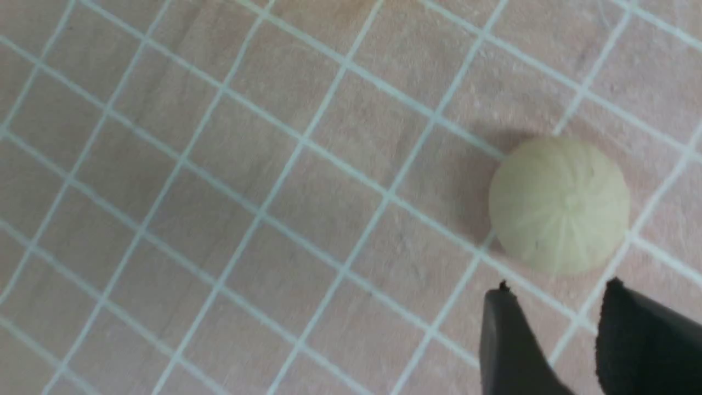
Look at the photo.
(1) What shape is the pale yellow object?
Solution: It is roughly round.
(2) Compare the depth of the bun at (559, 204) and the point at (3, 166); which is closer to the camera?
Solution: bun at (559, 204)
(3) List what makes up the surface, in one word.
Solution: Tiles
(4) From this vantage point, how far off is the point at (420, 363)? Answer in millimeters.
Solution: 228
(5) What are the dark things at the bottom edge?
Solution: The gripper's fingers
